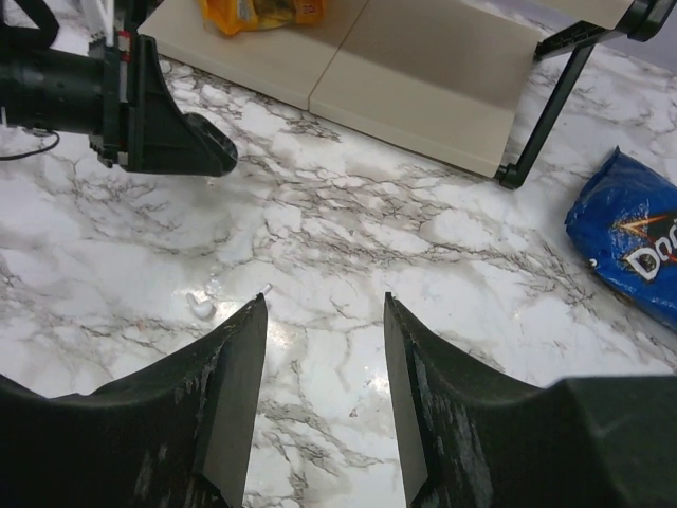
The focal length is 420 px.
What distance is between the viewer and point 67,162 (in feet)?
1.504

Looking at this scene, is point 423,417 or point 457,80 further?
point 457,80

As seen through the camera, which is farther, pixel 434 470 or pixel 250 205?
pixel 250 205

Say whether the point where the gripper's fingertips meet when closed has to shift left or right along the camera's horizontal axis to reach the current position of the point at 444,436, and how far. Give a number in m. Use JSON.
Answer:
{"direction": "right", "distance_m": 0.023}

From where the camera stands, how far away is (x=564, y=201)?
48.4cm

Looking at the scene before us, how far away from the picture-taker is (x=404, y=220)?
46.0cm

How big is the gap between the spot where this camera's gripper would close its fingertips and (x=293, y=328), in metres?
0.268

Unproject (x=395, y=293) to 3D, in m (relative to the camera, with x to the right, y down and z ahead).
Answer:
(0.055, 0.039, 0.429)

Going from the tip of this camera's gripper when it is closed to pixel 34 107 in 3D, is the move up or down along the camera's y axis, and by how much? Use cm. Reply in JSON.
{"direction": "up", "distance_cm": 12.0}

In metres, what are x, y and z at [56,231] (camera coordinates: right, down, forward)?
(-0.297, -0.026, 0.428)

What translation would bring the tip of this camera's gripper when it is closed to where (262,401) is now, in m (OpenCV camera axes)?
(-0.066, 0.114, 0.233)

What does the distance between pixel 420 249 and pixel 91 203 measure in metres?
0.357

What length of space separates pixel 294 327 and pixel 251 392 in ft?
0.940

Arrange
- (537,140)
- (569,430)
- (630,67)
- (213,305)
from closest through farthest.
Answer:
(569,430) < (213,305) < (537,140) < (630,67)

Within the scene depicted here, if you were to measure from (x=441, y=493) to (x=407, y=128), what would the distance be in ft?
1.454

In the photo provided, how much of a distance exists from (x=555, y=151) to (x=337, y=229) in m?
0.293

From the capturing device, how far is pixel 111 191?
0.450 meters

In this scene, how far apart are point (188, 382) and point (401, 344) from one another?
0.055 metres

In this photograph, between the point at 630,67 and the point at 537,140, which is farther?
the point at 630,67

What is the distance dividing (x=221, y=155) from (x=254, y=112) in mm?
137

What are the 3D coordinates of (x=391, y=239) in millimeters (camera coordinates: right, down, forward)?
(55, -18, 451)

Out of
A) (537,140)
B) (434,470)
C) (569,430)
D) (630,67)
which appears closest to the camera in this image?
(569,430)

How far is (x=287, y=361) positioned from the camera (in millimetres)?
397

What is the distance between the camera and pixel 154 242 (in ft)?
1.414

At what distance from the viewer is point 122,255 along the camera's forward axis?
0.424 metres

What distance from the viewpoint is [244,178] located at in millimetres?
466

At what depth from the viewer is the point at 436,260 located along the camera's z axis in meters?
0.445
